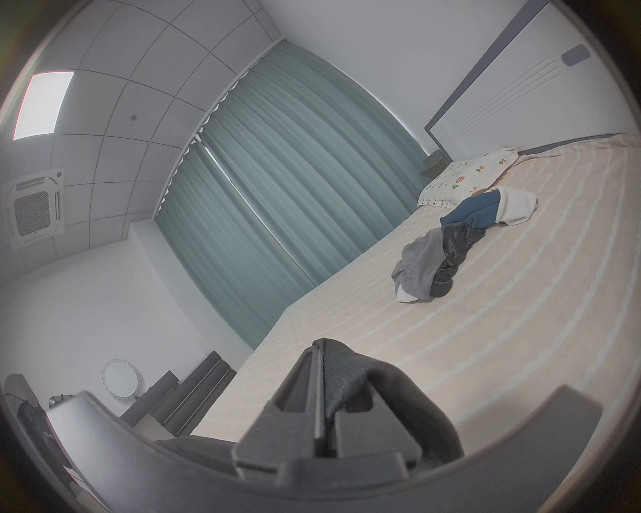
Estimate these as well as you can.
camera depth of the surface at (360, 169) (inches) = 58.2
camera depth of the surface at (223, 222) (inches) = 75.7
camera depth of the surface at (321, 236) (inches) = 67.8
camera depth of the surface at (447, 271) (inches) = 15.5
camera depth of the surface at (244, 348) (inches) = 92.6
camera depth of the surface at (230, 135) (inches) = 63.7
